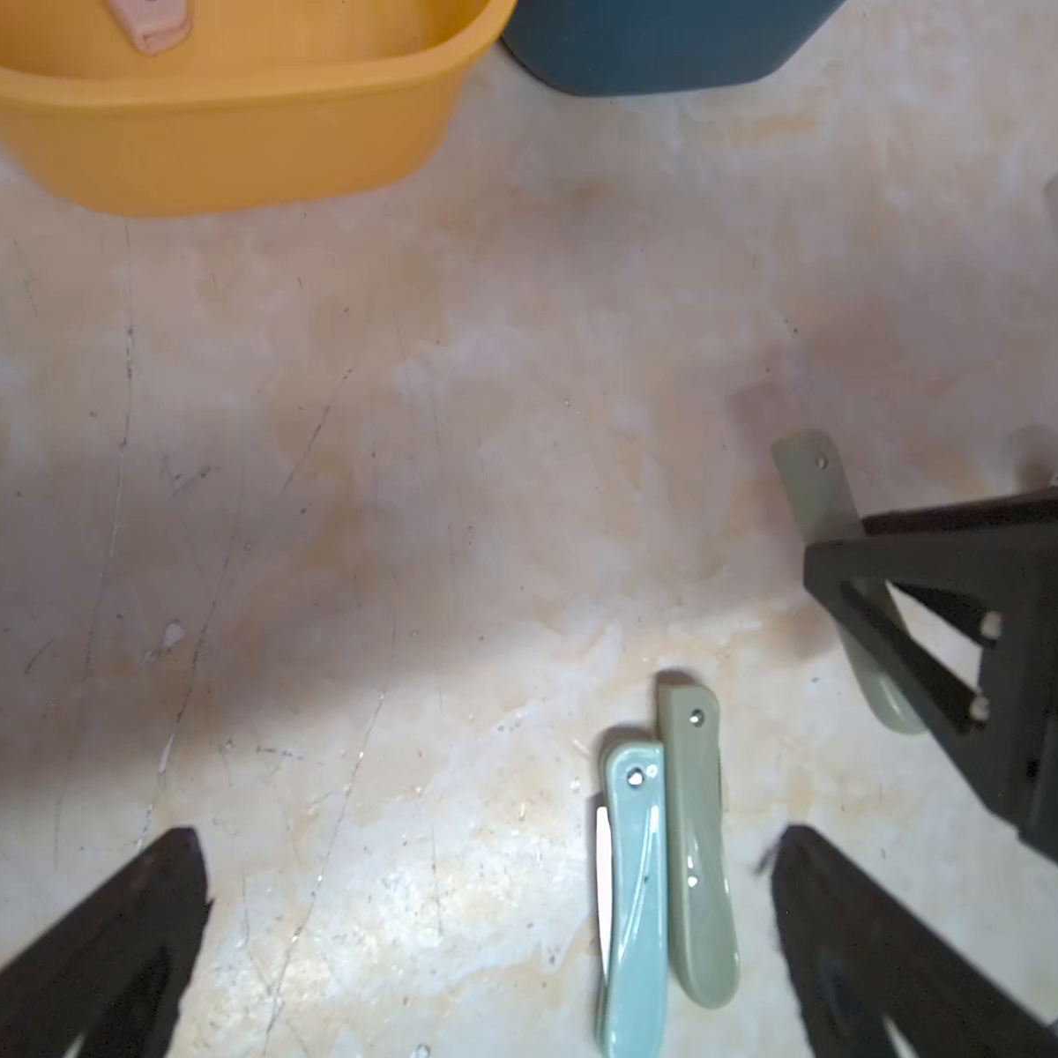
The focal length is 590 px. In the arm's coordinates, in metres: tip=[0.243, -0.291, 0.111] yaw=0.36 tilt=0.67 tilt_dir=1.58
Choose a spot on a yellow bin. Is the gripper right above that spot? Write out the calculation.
Yellow bin: at (302, 100)
Where the gripper would land: (398, 739)
Offset right in the image ~ -0.035 m
Offset up in the image ~ 0.152 m
Image right, in the arm's axes = (cos(yaw), sin(yaw)) = (cos(0.36), sin(0.36)) = (0.936, 0.352)
Image up, in the arm's axes = (-sin(yaw), cos(yaw)) = (-0.352, 0.936)
Move = offset right * image right + offset up * image up = -0.035 * (0.936, 0.352) + 0.152 * (-0.352, 0.936) = (-0.086, 0.130) m
Target = tip + move = (0.243, -0.291) + (-0.086, 0.130) = (0.157, -0.161) m
Length of the move = sqrt((-0.086)**2 + 0.130**2) = 0.156 m
Lined up (within 0.02 m)? 0.156 >= 0.02, so no
